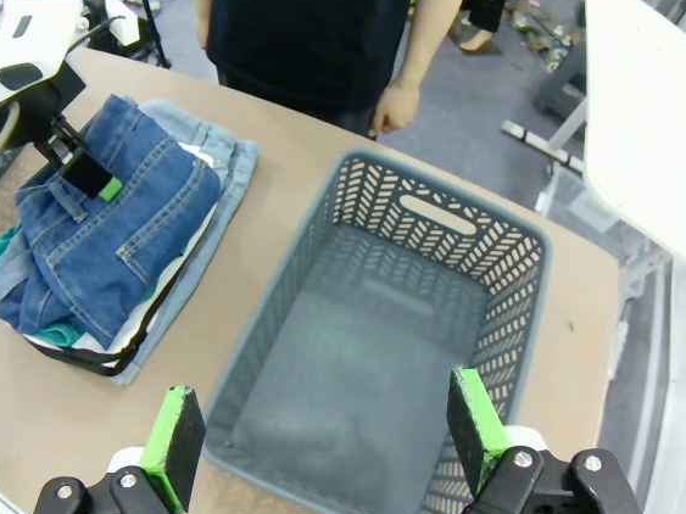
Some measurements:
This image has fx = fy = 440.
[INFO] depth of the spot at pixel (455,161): 1.753 metres
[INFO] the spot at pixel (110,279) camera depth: 0.354 metres
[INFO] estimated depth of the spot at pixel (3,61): 0.187 metres
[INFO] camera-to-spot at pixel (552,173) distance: 1.798 metres
